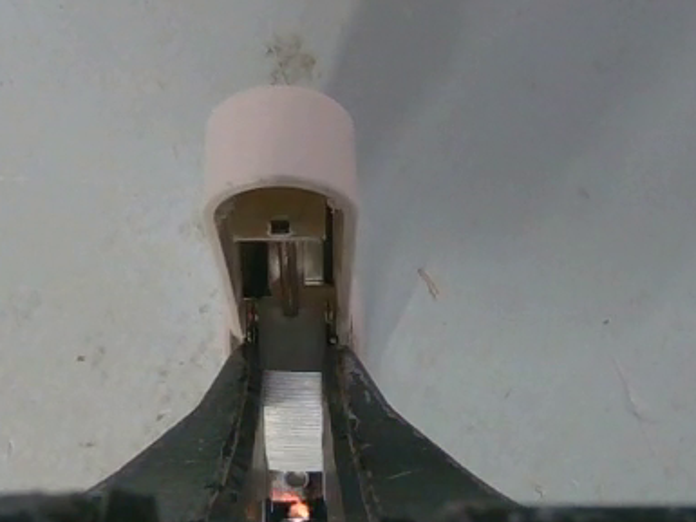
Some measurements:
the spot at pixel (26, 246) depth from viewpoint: 16.8 cm
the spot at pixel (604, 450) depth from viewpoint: 17.8 cm
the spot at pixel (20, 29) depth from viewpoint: 16.4 cm
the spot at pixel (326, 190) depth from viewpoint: 10.6 cm
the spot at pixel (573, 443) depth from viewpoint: 17.8 cm
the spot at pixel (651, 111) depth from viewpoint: 17.2 cm
